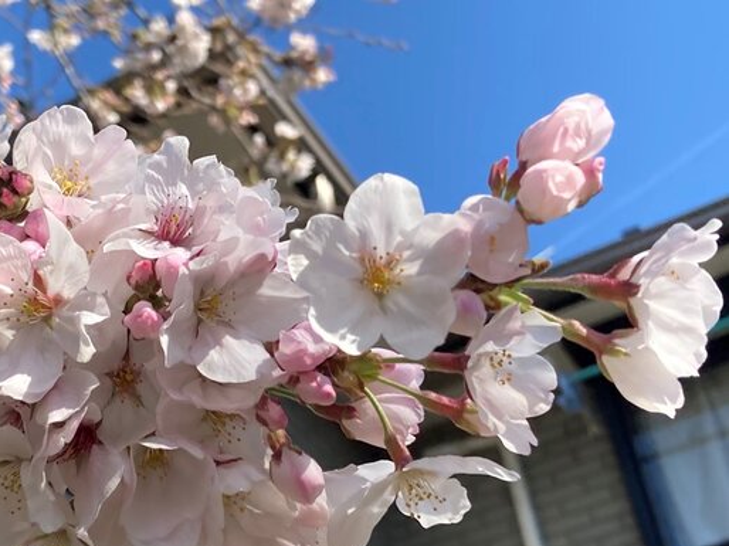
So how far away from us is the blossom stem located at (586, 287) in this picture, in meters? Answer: I'd say 0.319 m.
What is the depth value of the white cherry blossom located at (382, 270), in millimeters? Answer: Somewhere near 310 mm.
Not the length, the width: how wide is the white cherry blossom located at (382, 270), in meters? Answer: Somewhere near 0.032 m.
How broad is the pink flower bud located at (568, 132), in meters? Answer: Somewhere near 0.011 m.
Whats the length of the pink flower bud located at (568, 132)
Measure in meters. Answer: 0.018 m or so.
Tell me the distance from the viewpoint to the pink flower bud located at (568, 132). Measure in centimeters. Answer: The camera is 30.6 cm from the pink flower bud located at (568, 132).
